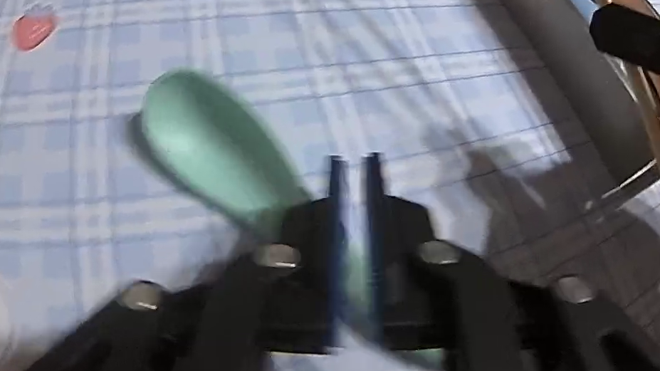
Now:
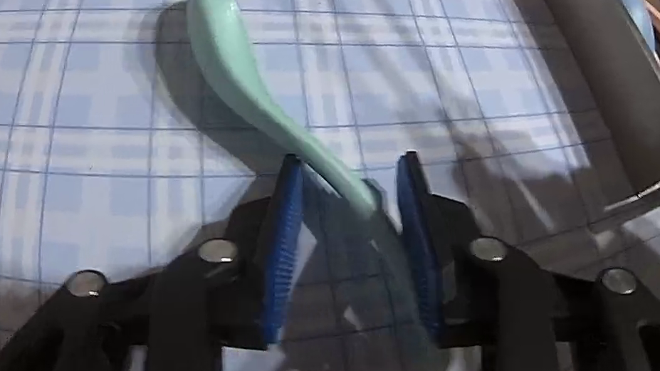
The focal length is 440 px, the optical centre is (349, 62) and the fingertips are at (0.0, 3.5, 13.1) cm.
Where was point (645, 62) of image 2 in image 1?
[612, 73]
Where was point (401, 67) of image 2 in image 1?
[407, 105]
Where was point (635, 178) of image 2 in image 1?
[616, 172]
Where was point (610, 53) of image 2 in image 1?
[582, 68]
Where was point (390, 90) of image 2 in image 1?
[401, 127]
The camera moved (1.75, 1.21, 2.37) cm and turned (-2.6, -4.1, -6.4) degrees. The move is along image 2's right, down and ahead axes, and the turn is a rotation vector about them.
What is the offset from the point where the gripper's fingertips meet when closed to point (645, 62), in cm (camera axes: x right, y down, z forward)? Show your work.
Same point in image 1: (612, 73)
Lens distortion: too large to triangulate
Depth ≈ 15.2 cm
Right of the camera ≈ 12.2 cm
Down from the camera ≈ 0.0 cm
From the fingertips = (right, down, depth) − fingertips = (12.2, 0.0, 15.2) − (0.0, 3.5, 13.1) = (12.2, -3.5, 2.1) cm
Between the fingers? no
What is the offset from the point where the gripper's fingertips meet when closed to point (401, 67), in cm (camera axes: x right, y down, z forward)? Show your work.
Same point in image 1: (407, 105)
Lens distortion: small
Without the rotation = (407, 105) rotated by (2.6, 4.1, 6.4) degrees = (435, 93)
Parallax in x = 435 − 401 = 34 px
Pixels from centre = 435 − 349 = 86 px
Depth = (focal length × move right − pixels from centre × move ahead) ÷ parallax = (440 × 1.75 − 86 × 2.37) ÷ 34 = (770 − 203.82) ÷ 34 = 566.18 ÷ 34 = 16.7 cm
Right of the camera = (x − centre x) × depth ÷ focal length = (401 − 349) × 16.7 ÷ 440 = 2.0 cm
Down from the camera = (y − centre y) × depth ÷ focal length = (67 − 62) × 16.7 ÷ 440 = 0.2 cm
From the fingertips = (right, down, depth) − fingertips = (2.0, 0.2, 16.7) − (0.0, 3.5, 13.1) = (2.0, -3.3, 3.6) cm
Between the fingers? no
